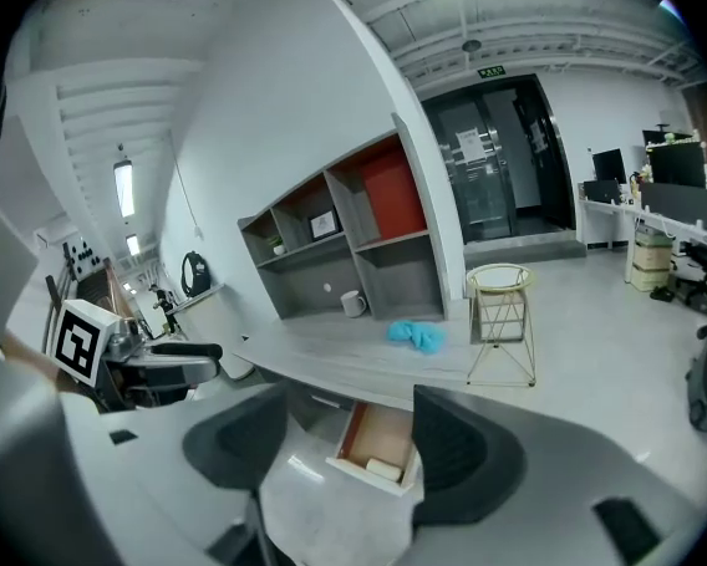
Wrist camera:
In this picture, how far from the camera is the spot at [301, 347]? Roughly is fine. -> 68cm
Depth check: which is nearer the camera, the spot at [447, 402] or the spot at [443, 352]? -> the spot at [447, 402]
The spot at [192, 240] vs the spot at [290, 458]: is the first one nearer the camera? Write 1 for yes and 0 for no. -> 0
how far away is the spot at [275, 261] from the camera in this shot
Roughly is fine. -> 102cm
